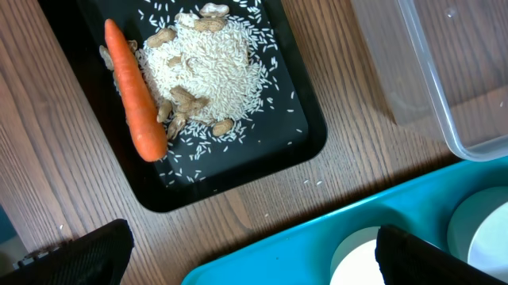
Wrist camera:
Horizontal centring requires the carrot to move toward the right.
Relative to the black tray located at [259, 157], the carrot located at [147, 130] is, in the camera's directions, 105 mm to the left, 27 mm up and 29 mm back.
